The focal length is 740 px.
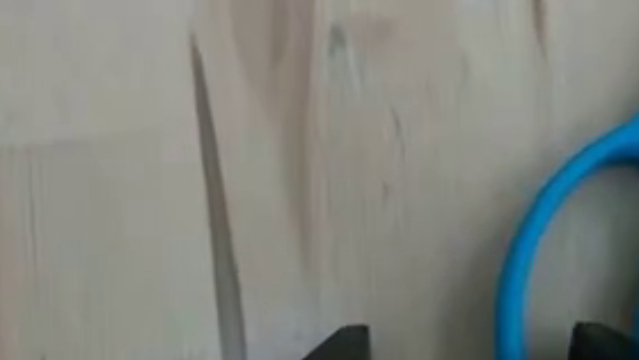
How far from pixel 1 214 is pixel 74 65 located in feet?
0.092

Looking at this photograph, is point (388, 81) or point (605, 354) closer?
point (605, 354)

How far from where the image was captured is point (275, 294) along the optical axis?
0.407ft

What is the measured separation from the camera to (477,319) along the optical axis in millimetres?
119

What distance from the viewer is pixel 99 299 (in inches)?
5.04

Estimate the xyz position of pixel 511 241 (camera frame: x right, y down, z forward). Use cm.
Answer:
(3.0, 0.9, 11.1)

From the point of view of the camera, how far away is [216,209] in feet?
0.422

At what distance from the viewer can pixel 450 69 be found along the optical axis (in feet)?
0.423

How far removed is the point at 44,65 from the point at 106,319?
0.045 meters

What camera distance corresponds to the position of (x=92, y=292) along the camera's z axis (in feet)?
0.421

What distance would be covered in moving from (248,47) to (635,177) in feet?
0.230

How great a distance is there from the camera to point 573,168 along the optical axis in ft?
0.370

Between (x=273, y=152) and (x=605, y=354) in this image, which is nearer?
(x=605, y=354)

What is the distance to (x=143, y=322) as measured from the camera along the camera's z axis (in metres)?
0.126

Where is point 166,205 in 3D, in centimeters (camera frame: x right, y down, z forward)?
(-2.5, 0.5, 13.0)

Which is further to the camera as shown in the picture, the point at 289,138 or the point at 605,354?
the point at 289,138

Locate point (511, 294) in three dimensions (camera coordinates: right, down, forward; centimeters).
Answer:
(2.9, 1.7, 10.7)

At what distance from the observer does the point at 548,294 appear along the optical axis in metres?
0.117

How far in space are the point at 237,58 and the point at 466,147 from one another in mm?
43

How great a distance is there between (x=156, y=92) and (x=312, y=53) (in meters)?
0.028

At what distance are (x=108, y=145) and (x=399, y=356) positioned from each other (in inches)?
2.40
